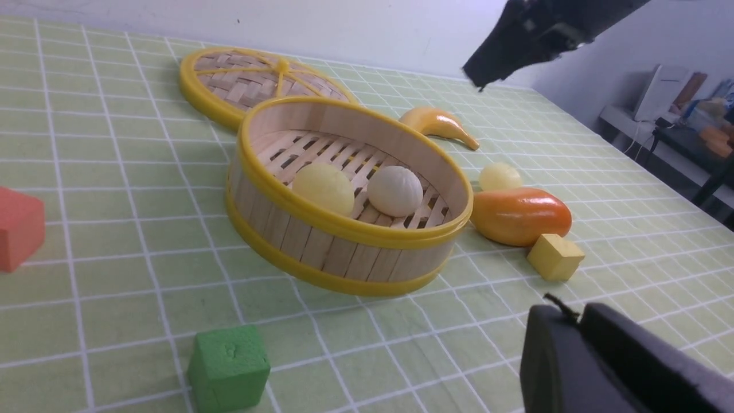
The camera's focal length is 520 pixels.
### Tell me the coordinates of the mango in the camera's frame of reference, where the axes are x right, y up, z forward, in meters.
(0.149, -0.001, 0.521)

